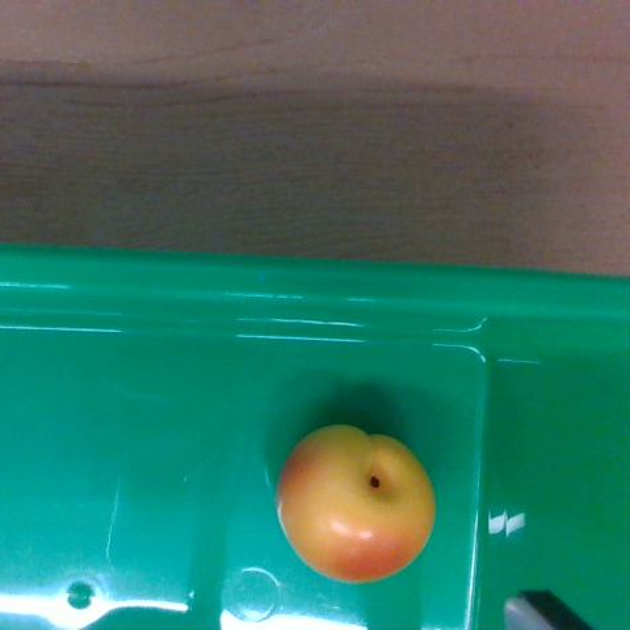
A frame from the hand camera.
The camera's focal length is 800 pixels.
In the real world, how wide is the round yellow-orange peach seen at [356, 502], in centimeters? 6.1 cm
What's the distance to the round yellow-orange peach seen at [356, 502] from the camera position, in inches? 11.7 in
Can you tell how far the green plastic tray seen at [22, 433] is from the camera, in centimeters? 33.7 cm
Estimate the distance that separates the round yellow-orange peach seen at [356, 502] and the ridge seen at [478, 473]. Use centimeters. 8.5 cm
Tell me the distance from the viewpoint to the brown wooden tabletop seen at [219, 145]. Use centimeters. 33.6 cm
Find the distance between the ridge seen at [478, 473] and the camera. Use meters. 0.356 m
